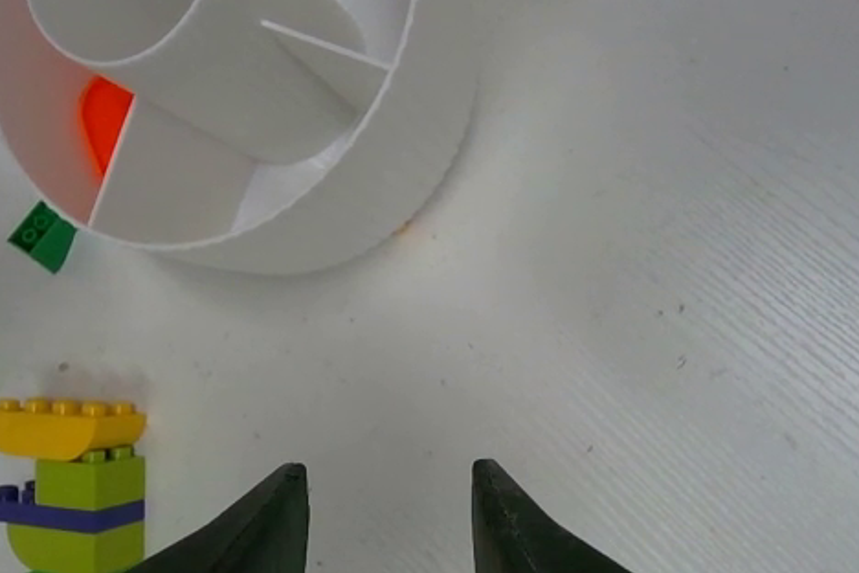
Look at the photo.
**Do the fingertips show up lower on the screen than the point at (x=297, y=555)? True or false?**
false

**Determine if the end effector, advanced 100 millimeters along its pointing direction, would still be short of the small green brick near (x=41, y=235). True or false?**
true

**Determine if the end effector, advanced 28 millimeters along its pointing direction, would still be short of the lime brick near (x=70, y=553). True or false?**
true

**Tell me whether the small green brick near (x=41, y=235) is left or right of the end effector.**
left

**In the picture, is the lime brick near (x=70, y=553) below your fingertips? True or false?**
true

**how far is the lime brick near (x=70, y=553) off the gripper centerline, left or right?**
left: 0.138 meters

